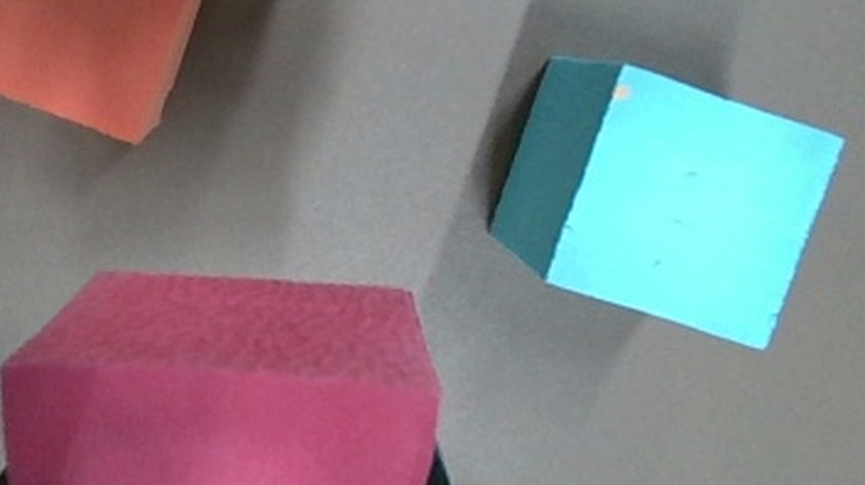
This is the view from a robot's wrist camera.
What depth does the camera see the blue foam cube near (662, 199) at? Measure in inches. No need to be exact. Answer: 9 inches
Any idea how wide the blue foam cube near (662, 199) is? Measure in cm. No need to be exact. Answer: 6 centimetres
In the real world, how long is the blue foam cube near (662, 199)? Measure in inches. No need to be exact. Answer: 3 inches
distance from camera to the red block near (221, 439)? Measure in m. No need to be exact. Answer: 0.12 metres
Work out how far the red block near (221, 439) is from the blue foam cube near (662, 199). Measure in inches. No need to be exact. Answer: 6 inches
